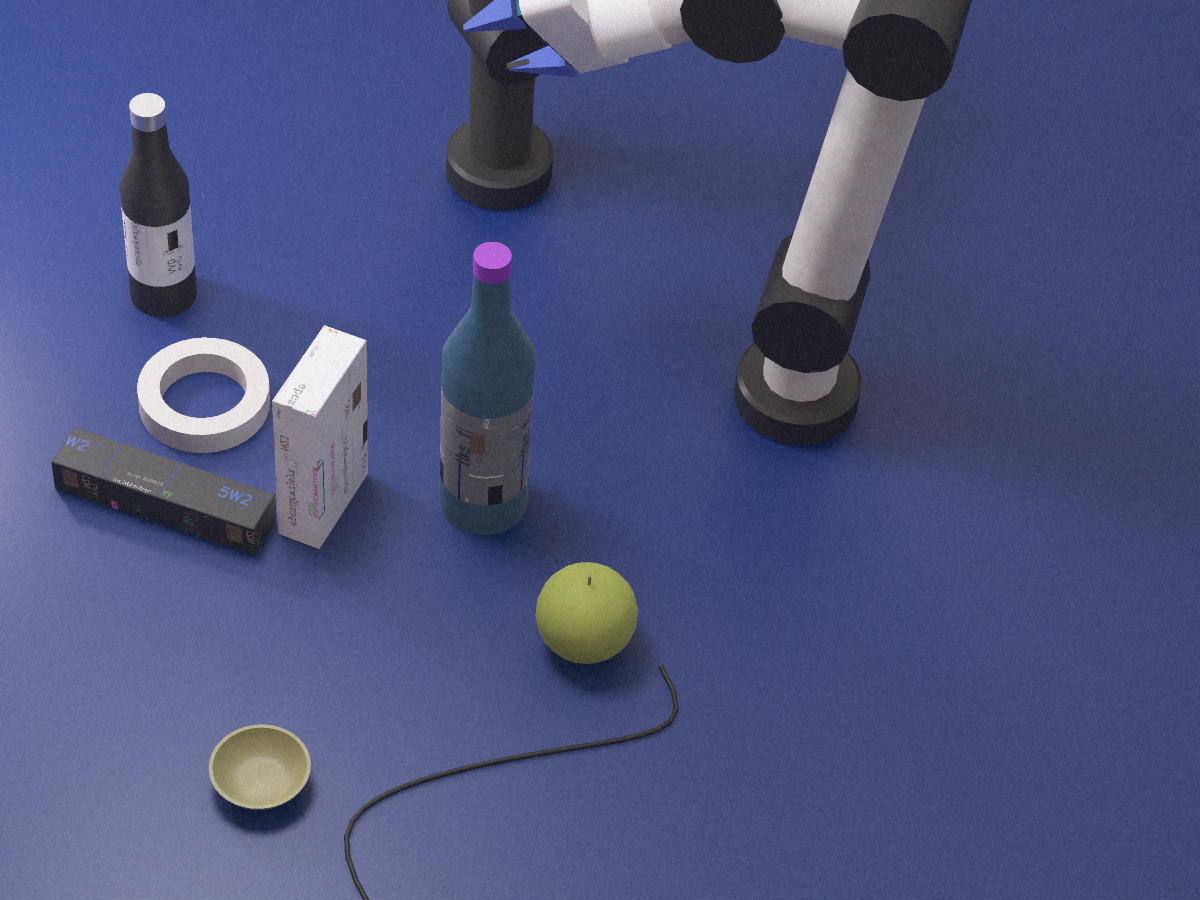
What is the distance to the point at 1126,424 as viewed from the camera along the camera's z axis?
2558 millimetres

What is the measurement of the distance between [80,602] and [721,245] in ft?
2.315

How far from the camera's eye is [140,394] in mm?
2484

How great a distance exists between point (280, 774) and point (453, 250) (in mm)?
606

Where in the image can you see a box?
(321, 436)

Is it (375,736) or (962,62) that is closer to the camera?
(375,736)

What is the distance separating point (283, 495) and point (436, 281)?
1.097ft

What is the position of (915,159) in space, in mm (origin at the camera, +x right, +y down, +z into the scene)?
(307, -282, 2770)

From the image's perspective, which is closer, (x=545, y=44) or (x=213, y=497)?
(x=213, y=497)

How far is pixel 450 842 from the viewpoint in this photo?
2.230 m

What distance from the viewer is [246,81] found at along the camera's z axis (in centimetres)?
279.0

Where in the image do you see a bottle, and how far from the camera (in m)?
[156, 216], 2.482 m

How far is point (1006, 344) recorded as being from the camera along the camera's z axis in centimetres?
261.5

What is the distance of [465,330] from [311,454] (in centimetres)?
16.7

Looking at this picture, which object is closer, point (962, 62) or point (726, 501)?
point (726, 501)

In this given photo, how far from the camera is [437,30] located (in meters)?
2.855

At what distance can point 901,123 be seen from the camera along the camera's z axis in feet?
7.382

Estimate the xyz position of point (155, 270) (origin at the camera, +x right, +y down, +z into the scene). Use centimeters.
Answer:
(-39.5, -16.0, 253.2)

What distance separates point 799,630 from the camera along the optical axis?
2.385 m
